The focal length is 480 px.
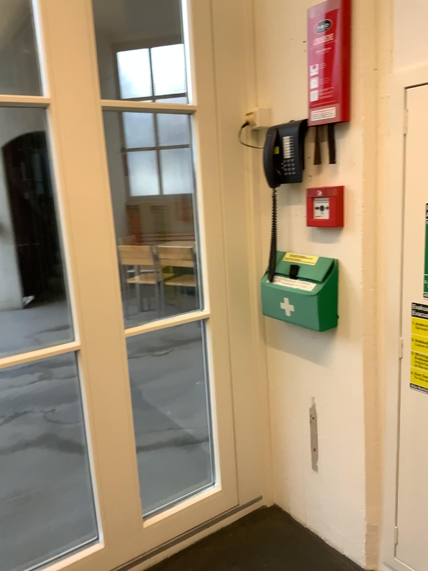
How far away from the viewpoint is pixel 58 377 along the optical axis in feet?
12.5

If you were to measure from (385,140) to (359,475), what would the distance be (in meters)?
1.15

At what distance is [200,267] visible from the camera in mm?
1847

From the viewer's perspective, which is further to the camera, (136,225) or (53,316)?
(53,316)

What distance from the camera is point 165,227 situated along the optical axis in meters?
2.78

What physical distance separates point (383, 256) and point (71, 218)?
101 cm

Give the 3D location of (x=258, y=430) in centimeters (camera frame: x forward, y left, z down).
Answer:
(208, -20, 66)

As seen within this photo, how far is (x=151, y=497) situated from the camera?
2.22 m

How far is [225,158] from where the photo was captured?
1836 millimetres

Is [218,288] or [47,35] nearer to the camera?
[47,35]

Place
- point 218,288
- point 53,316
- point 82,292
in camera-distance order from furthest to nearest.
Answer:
point 53,316, point 218,288, point 82,292

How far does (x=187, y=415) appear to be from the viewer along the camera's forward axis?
2.87m

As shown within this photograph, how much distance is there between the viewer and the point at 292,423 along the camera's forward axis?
6.49 feet

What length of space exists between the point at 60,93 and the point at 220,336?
1.06 metres

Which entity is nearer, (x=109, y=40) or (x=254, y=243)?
(x=254, y=243)

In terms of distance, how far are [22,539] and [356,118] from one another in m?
2.09

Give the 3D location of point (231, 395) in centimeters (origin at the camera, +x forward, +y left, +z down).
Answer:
(203, -8, 49)

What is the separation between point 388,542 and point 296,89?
162 centimetres

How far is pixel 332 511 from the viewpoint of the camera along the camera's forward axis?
6.11ft

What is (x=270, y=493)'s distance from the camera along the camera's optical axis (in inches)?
84.0

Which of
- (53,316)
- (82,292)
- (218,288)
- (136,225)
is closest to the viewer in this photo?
(82,292)

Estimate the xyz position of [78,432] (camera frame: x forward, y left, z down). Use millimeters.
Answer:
(2885, 817, 929)

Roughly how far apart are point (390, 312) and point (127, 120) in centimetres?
202
